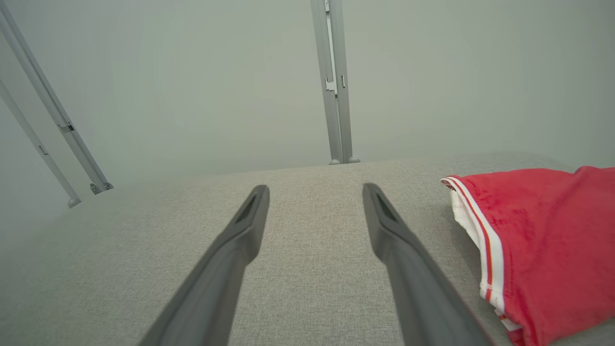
[request] Which is the more faraway one, point [54, 228] or point [445, 20]?
[reply] Point [445, 20].
[request] Has point [521, 215] got more than 10 centimeters of space between it and the camera? (yes/no)
[reply] Yes.
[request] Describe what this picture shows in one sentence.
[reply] Two dark gripper fingers point over a plain grey surface with a red, white-trimmed piece of fabric lying at the right and metal uprights against a pale wall behind.
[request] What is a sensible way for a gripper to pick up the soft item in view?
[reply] Pinch a raised fold or edge of the fabric gently and lift it slowly so it doesn't slip.
[request] What distance is there between the garment at [547, 240] and point [410, 199]?
[reply] 16.0 centimeters.
[request] distance camera the garment at [547, 240]
[reply] 19.9 centimeters.
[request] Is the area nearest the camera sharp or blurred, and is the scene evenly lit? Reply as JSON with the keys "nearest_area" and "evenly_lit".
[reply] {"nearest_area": "blurred", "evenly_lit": true}
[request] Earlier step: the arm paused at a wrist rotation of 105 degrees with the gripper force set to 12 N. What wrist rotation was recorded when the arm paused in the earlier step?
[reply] 105 degrees
